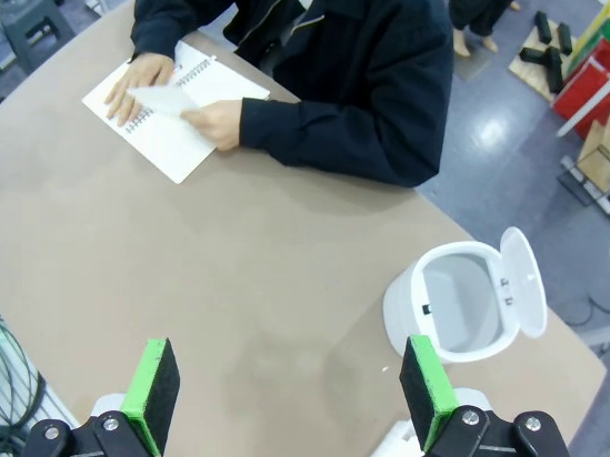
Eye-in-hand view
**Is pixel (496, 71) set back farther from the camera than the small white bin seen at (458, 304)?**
yes

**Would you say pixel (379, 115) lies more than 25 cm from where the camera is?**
yes

